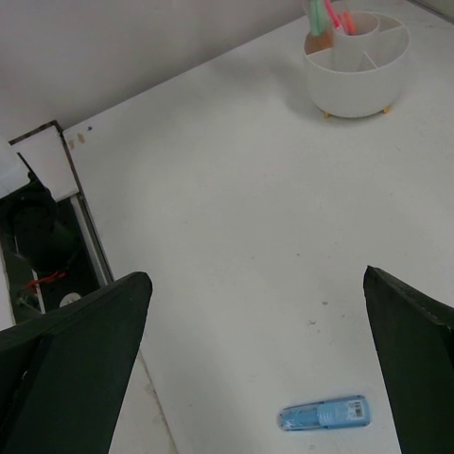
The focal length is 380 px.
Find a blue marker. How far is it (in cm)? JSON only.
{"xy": [324, 414], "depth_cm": 34.9}
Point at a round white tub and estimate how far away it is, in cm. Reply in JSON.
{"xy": [355, 85], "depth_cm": 49.8}
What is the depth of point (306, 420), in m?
0.351
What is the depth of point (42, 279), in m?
0.486
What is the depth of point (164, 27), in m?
0.662
